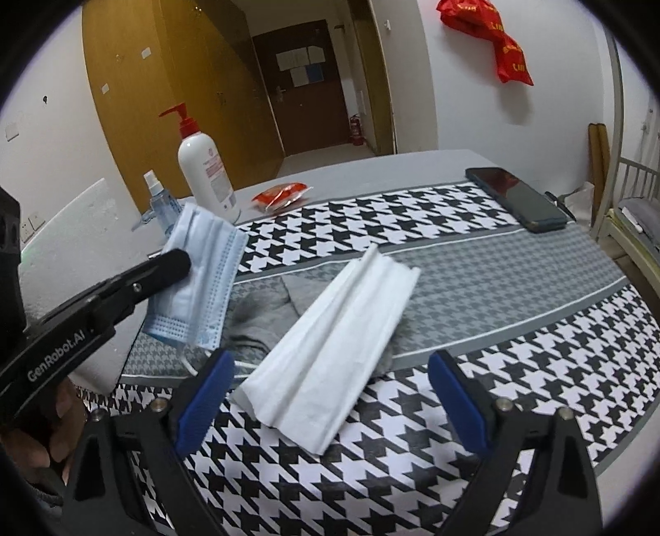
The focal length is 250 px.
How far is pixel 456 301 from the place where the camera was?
0.172 metres

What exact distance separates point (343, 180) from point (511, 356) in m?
0.336

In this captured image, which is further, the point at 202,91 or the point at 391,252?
the point at 202,91

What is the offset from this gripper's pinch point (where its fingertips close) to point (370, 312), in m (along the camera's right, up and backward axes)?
(0.020, 0.020, -0.003)

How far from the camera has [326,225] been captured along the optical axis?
11.20 inches

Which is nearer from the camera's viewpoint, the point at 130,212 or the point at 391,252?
the point at 391,252

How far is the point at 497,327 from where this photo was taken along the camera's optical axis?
0.148 meters

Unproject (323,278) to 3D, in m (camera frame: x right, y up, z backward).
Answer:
(-0.006, 0.002, -0.220)

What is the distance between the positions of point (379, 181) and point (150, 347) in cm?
36.3

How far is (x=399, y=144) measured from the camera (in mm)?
1705

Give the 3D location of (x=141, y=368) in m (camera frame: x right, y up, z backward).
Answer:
(-0.182, -0.085, -0.182)

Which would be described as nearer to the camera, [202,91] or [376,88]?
[202,91]

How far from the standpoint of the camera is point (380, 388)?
14.0cm

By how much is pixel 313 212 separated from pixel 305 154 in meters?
3.465

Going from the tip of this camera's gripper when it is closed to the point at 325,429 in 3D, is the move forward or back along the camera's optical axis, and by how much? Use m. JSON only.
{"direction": "back", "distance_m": 0.023}

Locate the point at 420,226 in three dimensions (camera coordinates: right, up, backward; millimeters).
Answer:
(94, 57, -249)

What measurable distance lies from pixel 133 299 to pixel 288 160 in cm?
363.0

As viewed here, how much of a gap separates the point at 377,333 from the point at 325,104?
12.439 feet

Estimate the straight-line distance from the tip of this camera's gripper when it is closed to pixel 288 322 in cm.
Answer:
6.6

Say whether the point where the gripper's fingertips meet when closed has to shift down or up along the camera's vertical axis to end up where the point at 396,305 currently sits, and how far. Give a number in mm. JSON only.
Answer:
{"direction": "up", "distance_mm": 23}

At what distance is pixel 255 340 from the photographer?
0.599 ft

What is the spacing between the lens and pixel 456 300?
173mm

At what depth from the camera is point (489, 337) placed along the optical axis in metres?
0.144

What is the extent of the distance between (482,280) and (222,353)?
0.192 metres

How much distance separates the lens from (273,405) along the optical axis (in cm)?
10.8

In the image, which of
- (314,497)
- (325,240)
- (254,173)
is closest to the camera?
(314,497)

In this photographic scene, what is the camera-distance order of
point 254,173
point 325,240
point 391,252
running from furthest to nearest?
point 254,173 → point 325,240 → point 391,252
